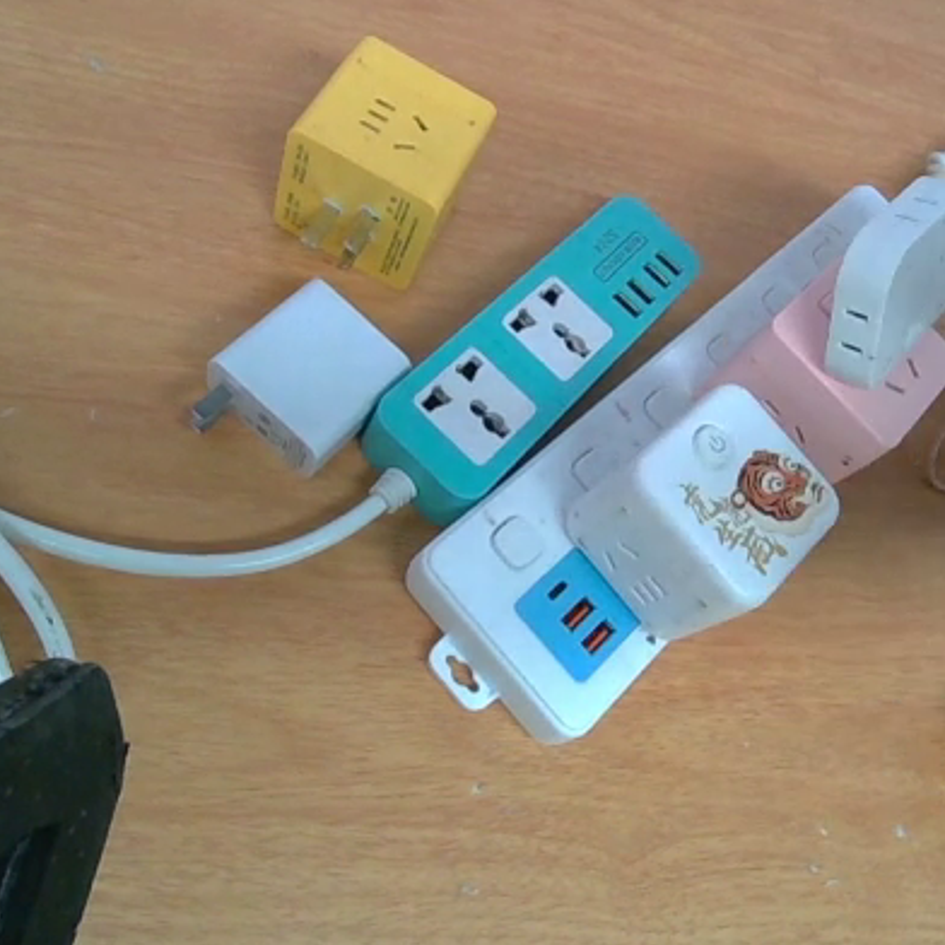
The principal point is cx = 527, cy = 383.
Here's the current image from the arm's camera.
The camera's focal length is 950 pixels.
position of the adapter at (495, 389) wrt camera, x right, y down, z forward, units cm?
(-1.1, 0.2, 33.8)
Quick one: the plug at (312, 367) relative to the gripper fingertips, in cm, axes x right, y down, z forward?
(-7.4, -3.9, 22.6)
